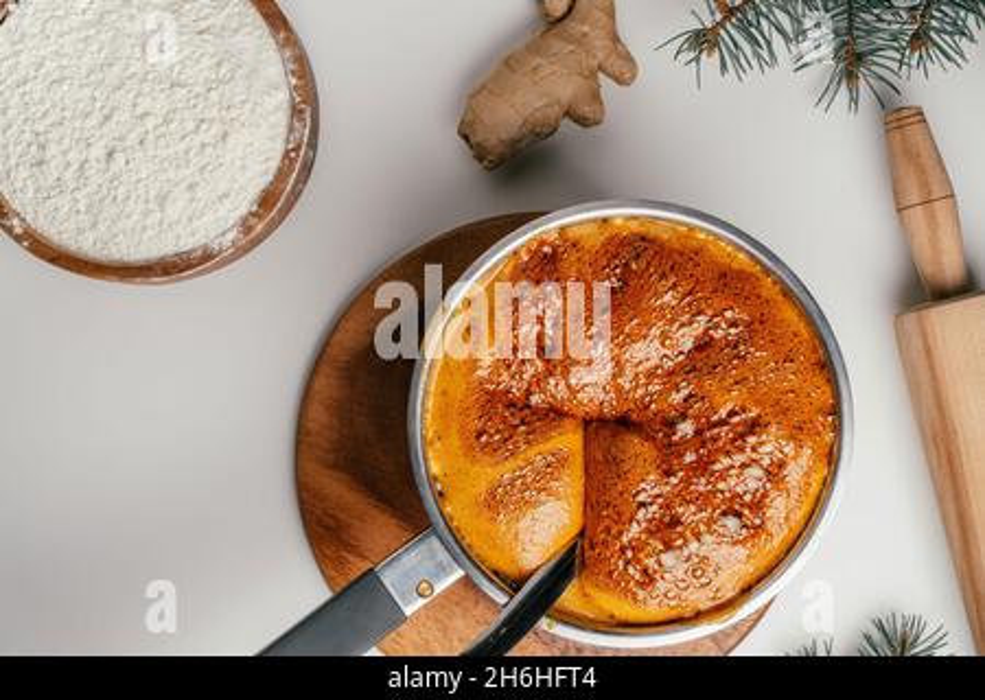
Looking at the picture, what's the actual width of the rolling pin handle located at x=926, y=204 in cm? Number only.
2.4
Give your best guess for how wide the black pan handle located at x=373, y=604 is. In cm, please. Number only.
2.3
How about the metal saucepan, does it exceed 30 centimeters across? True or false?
False
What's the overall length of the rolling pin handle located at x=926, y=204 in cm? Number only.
8.2
